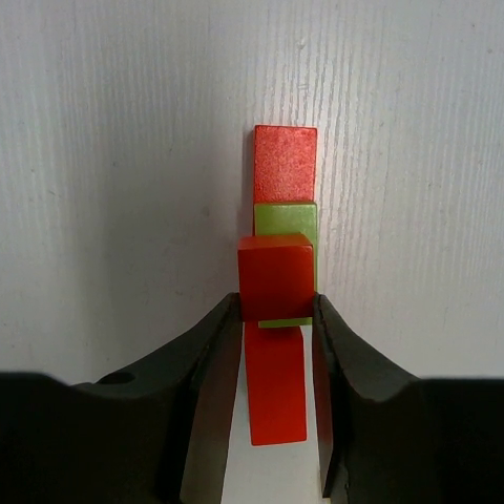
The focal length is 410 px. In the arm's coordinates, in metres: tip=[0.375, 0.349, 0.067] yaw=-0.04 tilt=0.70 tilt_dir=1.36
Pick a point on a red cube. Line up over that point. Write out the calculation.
Red cube: at (277, 261)
Going straight down, the gripper lands at: (277, 304)
Offset right in the picture ~ -0.001 m
Offset up in the picture ~ 0.018 m
Picture right, in the arm's axes = (cos(yaw), sin(yaw)) = (cos(-0.04), sin(-0.04)) = (0.999, -0.040)
Picture up, in the arm's axes = (-sin(yaw), cos(yaw)) = (0.040, 0.999)
Move = offset right * picture right + offset up * picture up = -0.001 * (0.999, -0.040) + 0.018 * (0.040, 0.999) = (0.000, 0.018) m
Target = tip + move = (0.375, 0.349) + (0.000, 0.018) = (0.375, 0.367) m
Length of the move = sqrt(0.000**2 + 0.018**2) = 0.018 m
Lined up to begin with (within 0.02 m)? 0.018 < 0.02, so yes
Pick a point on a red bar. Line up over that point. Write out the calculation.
Red bar: at (272, 351)
Going straight down, the gripper lands at: (277, 304)
Offset right in the picture ~ -0.001 m
Offset up in the picture ~ -0.024 m
Picture right, in the arm's axes = (cos(yaw), sin(yaw)) = (cos(-0.04), sin(-0.04)) = (0.999, -0.040)
Picture up, in the arm's axes = (-sin(yaw), cos(yaw)) = (0.040, 0.999)
Move = offset right * picture right + offset up * picture up = -0.001 * (0.999, -0.040) + (-0.024) * (0.040, 0.999) = (-0.002, -0.024) m
Target = tip + move = (0.375, 0.349) + (-0.002, -0.024) = (0.373, 0.325) m
Length of the move = sqrt((-0.002)**2 + (-0.024)**2) = 0.024 m
Lined up to begin with (within 0.02 m)? 0.024 >= 0.02, so no
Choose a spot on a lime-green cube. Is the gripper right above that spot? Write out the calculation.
Lime-green cube: at (275, 217)
Going straight down, the gripper lands at: (277, 304)
Offset right in the picture ~ 0.001 m
Offset up in the picture ~ 0.030 m
Picture right, in the arm's axes = (cos(yaw), sin(yaw)) = (cos(-0.04), sin(-0.04)) = (0.999, -0.040)
Picture up, in the arm's axes = (-sin(yaw), cos(yaw)) = (0.040, 0.999)
Move = offset right * picture right + offset up * picture up = 0.001 * (0.999, -0.040) + 0.030 * (0.040, 0.999) = (0.002, 0.030) m
Target = tip + move = (0.375, 0.349) + (0.002, 0.030) = (0.377, 0.379) m
Length of the move = sqrt(0.002**2 + 0.030**2) = 0.030 m
Lined up (within 0.02 m)? 0.030 >= 0.02, so no
